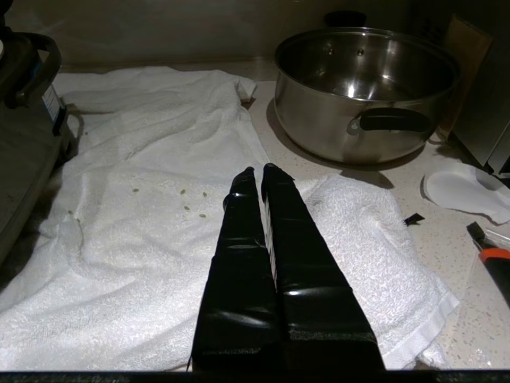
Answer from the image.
Question: If the gripper picked up the pot at 366,81, would it bring it closer to the camera or farther from the camera to place it at the white towel at 95,309?
Answer: closer

Question: Keeping the pot at 366,81 where it is, which way must the white towel at 95,309 be moved to reach it, right or left?
Answer: right

Question: Relative to the photo, should the pot at 366,81 be pushed down or up so it arrives at the white towel at 95,309?
Answer: down

Question: is the pot at 366,81 more than 40 cm across
(Y/N)
Answer: N

